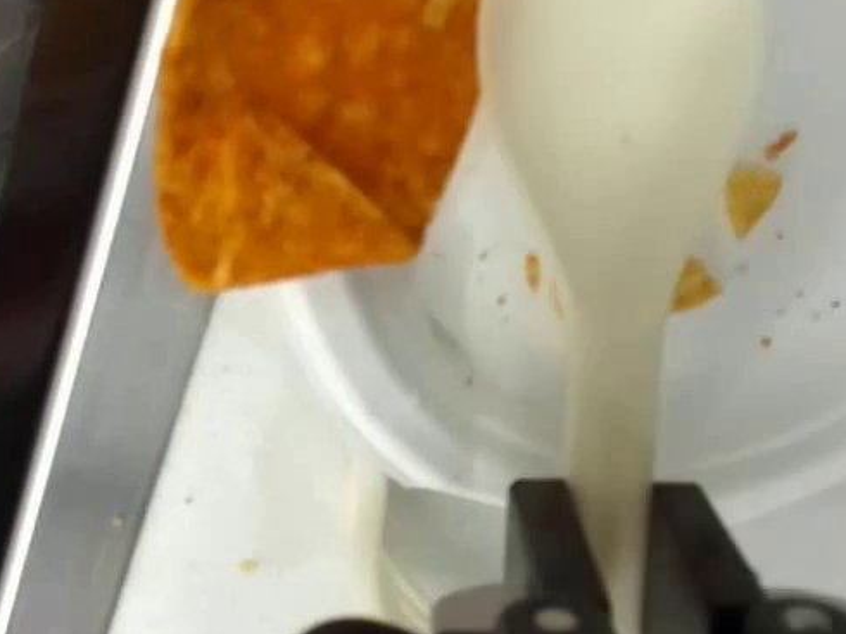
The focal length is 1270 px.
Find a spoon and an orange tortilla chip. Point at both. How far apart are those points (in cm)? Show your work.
Spoon: pixel (618, 12), depth: about 16.4 cm
Orange tortilla chip: pixel (320, 42), depth: about 15.6 cm
Gap in the image plane: about 3.9 cm
Depth gap = 16.4 - 15.6 = 0.8 cm
Total distance = sqrt(gap in the image plane^2 + depth gap^2) = sqrt(3.9^2 + 0.8^2) = 4.0 cm
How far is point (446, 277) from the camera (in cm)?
18.3
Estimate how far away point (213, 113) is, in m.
0.158
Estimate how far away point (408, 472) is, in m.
0.186
